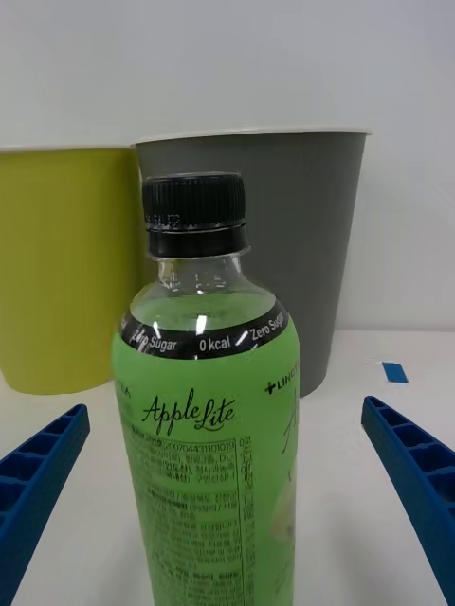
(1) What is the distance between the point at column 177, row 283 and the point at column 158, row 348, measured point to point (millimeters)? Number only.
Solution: 19
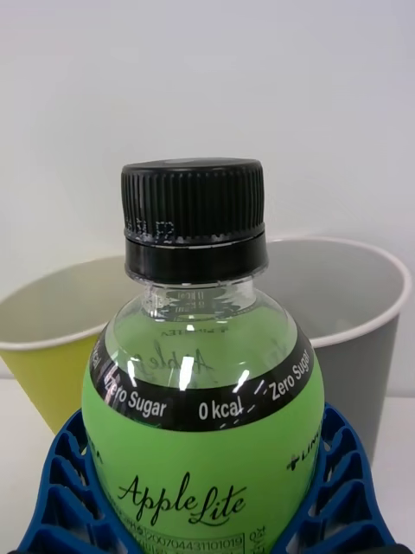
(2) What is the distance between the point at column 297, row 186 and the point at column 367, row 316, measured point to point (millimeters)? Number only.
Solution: 151
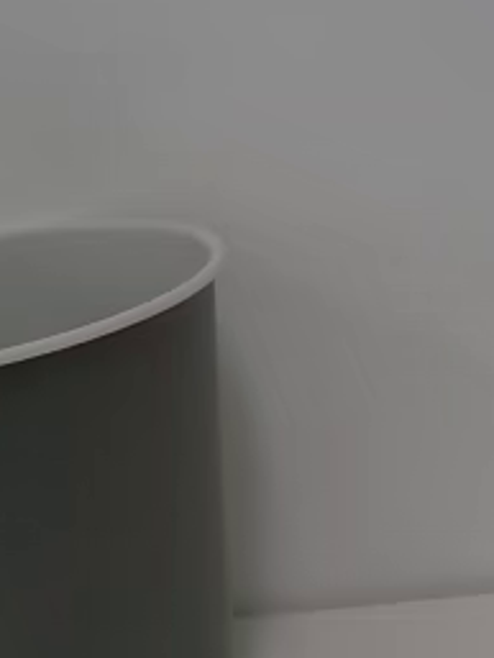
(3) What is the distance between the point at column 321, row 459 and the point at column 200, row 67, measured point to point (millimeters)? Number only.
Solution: 206
